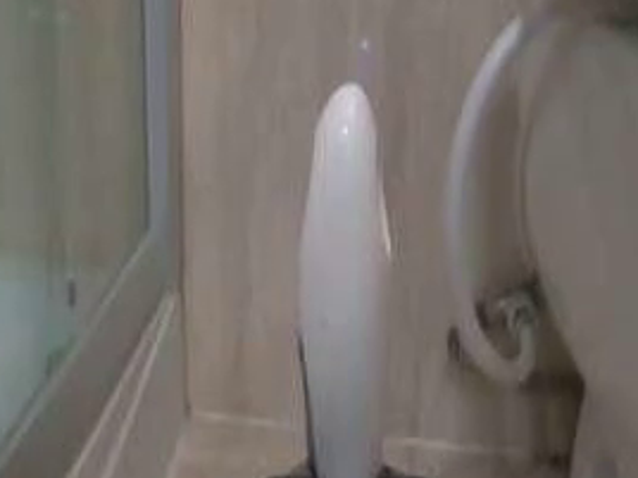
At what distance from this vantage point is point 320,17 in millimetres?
732

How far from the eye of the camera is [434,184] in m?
0.767

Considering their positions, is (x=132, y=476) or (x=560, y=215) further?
(x=132, y=476)

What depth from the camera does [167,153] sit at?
75.7 centimetres

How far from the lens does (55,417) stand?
0.614 m

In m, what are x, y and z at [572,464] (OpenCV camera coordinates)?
(0.272, 0.183, 0.822)

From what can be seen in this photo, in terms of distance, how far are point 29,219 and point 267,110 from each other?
24.5 cm

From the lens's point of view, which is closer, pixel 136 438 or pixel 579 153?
pixel 579 153

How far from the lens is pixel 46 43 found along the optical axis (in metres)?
0.629

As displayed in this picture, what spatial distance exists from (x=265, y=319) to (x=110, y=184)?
18.3cm

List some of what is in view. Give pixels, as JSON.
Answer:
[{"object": "toilet brush", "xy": [346, 315]}]

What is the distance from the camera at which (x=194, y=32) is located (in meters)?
0.742

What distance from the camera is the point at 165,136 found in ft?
2.473

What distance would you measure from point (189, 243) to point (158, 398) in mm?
122

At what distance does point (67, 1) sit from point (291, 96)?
0.698 ft

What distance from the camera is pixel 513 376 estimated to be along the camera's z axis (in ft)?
2.120

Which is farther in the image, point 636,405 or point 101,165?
point 101,165

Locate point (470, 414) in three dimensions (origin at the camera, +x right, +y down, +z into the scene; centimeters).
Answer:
(16.4, 14.5, 83.5)
